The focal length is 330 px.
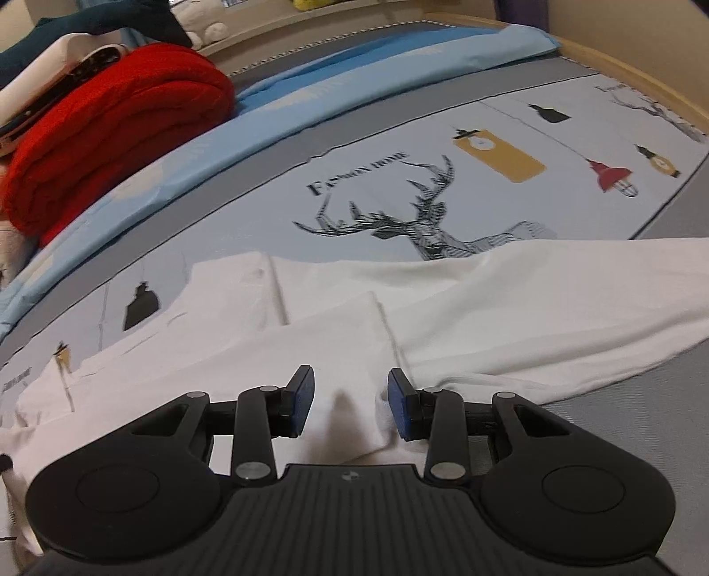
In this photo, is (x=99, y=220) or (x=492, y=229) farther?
(x=99, y=220)

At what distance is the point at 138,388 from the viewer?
264mm

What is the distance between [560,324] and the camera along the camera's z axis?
213 millimetres

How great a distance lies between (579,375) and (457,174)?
0.807ft

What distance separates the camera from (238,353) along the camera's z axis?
10.41 inches

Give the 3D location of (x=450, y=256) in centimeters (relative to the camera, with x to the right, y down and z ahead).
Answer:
(8.4, -3.4, 27.4)

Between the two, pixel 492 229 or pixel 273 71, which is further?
pixel 273 71

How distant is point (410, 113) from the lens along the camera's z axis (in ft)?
1.470

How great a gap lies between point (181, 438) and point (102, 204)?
65.6 cm

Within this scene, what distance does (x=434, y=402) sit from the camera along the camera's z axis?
0.097 m

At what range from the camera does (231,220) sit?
1.246 feet

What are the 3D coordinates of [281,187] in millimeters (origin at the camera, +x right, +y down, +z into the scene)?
(-88, -137, 396)

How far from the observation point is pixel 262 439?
0.229ft

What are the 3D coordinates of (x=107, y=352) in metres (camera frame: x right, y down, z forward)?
(-0.281, 0.065, 0.302)

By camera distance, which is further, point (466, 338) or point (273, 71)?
point (273, 71)

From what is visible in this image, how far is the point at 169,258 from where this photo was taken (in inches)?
14.56

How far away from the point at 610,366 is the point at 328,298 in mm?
232

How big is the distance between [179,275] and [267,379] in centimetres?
18.8

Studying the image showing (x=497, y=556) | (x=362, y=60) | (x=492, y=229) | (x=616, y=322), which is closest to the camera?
(x=497, y=556)

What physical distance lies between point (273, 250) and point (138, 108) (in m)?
0.470

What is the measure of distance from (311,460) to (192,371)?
0.137 m

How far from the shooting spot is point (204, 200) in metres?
0.430

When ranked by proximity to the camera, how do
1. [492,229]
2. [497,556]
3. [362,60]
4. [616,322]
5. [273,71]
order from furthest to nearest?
[273,71], [362,60], [492,229], [616,322], [497,556]
